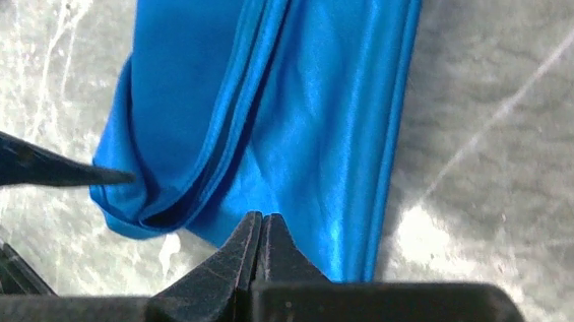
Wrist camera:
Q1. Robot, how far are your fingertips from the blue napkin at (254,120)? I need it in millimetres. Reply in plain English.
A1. Measured from the fingertips, the blue napkin at (254,120) is 78 mm away.

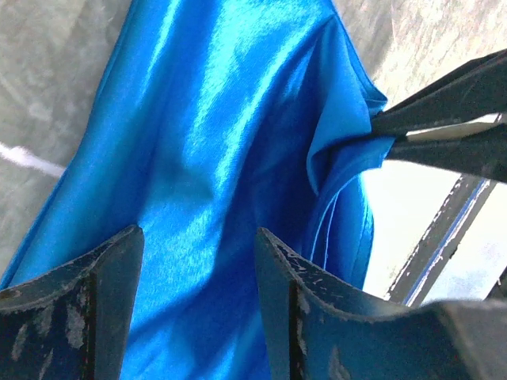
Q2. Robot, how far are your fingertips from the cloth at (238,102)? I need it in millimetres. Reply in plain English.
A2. Measured from the fingertips, the cloth at (238,102) is 61 mm away.

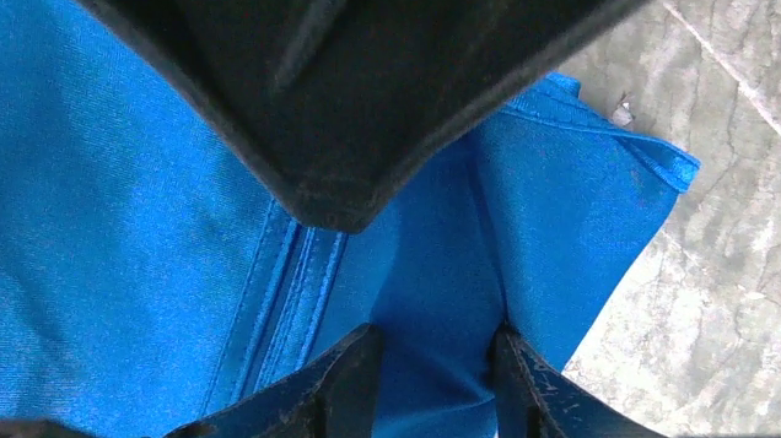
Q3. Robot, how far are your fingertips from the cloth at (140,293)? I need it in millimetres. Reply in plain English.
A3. Measured from the fingertips, the cloth at (140,293) is 79 mm away.

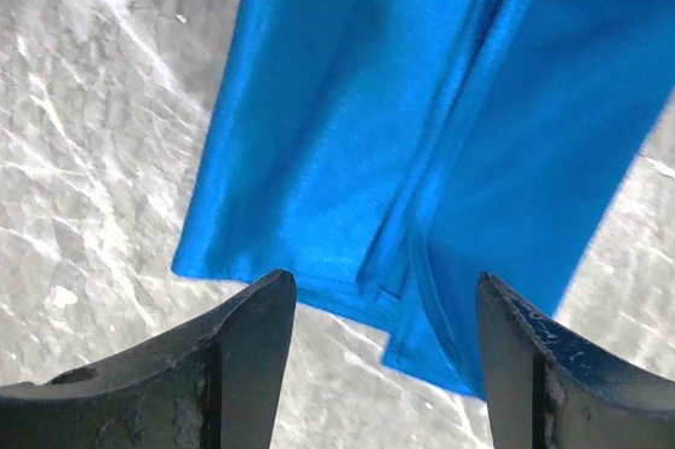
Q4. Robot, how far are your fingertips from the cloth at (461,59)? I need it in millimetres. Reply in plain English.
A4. Measured from the fingertips, the cloth at (461,59) is 97 mm away.

